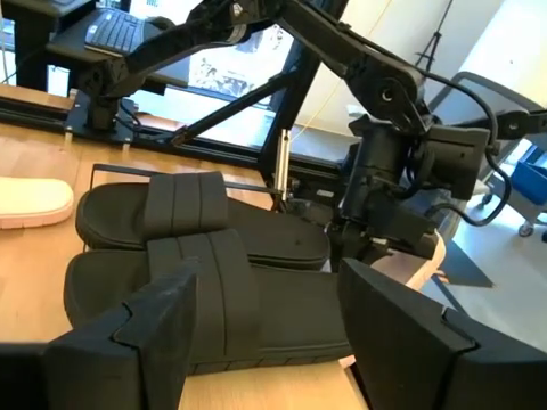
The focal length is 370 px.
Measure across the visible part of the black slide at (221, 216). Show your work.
Real size ~ 23.8 cm
Edge pixels: (80, 203), (316, 226)
Size in pixels = sqrt((316 - 80)**2 + (226 - 203)**2) = 237 px
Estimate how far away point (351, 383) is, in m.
0.473
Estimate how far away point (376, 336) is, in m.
0.080
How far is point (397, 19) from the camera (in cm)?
316.3
